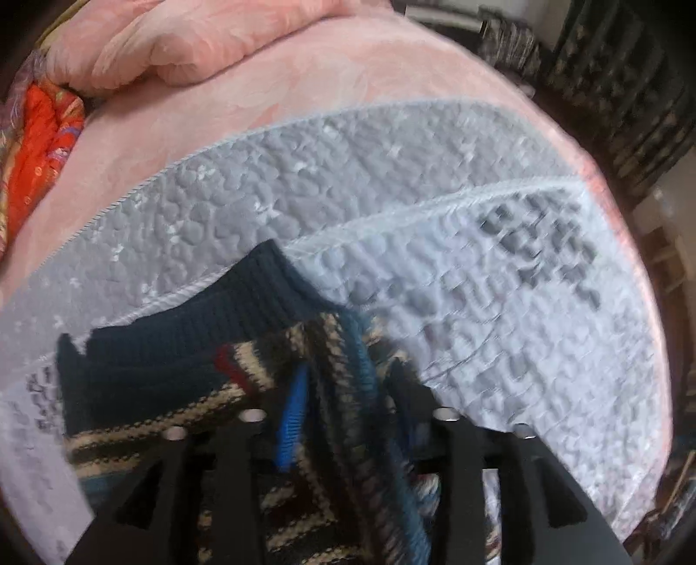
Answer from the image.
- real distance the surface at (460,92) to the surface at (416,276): 308 millimeters
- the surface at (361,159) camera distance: 216 millimeters
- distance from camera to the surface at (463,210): 204 millimeters
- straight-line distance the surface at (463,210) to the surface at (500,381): 141 millimeters
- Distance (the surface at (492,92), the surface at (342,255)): 392 millimeters
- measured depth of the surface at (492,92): 288 millimeters
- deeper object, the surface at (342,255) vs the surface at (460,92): the surface at (460,92)
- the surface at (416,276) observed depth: 185 millimeters
